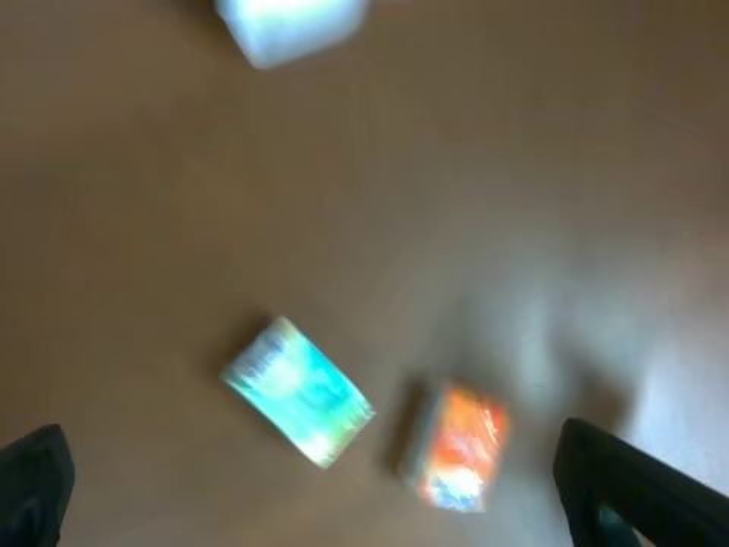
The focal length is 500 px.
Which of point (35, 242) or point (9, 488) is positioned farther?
point (35, 242)

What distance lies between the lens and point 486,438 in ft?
1.127

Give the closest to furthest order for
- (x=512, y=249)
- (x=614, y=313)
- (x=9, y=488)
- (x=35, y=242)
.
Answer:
1. (x=9, y=488)
2. (x=35, y=242)
3. (x=512, y=249)
4. (x=614, y=313)

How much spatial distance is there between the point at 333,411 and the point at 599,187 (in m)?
0.278

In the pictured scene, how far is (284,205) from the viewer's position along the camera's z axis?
0.336m

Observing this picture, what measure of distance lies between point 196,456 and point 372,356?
0.446 ft

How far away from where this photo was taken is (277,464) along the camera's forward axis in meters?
0.328

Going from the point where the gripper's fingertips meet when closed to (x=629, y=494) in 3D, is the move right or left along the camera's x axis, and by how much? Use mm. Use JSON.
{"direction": "right", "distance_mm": 50}

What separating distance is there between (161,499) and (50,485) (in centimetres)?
25.7

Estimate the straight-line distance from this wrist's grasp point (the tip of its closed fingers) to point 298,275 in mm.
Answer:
247

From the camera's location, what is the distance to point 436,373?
14.40 inches

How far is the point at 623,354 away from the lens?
16.37 inches

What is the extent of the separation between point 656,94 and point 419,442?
34.7 cm

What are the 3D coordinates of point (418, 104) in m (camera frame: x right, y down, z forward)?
(0.039, -0.124, 0.368)

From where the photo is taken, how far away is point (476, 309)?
0.377 meters

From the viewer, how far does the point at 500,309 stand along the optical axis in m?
0.383

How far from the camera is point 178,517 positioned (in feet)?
1.010

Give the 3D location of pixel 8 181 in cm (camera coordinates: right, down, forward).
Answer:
(-22.0, -5.7, 28.3)

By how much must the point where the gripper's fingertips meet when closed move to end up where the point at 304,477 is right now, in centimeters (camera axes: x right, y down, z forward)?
(-3.1, 10.6, 23.9)

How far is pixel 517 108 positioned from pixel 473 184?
0.072 m

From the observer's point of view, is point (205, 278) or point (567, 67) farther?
point (567, 67)

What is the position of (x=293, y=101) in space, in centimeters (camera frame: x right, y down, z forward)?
(-5.0, -12.0, 34.0)

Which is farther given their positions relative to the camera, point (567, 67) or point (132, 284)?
point (567, 67)

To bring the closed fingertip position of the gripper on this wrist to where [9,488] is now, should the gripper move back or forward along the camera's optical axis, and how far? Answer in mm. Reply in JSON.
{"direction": "back", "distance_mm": 23}

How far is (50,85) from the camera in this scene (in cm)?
29.2

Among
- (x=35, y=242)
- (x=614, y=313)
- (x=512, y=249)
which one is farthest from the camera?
(x=614, y=313)

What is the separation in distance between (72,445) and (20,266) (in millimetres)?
116
